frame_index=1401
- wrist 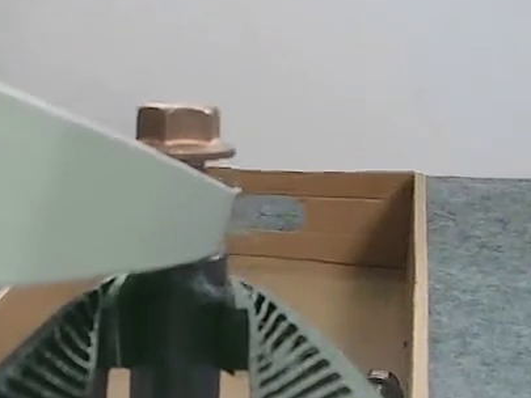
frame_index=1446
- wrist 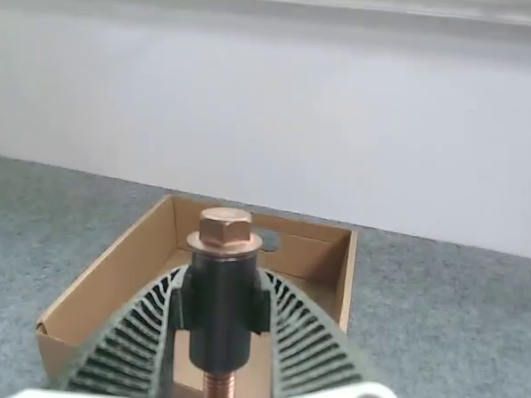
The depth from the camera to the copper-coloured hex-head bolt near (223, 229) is 0.108 meters.
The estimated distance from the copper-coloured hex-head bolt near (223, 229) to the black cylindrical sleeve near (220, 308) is 0.022 meters.
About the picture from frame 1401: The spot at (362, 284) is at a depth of 0.369 meters.
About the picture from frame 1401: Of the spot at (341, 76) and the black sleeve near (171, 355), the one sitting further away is the spot at (341, 76).
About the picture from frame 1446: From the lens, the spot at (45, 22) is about 0.514 meters away.
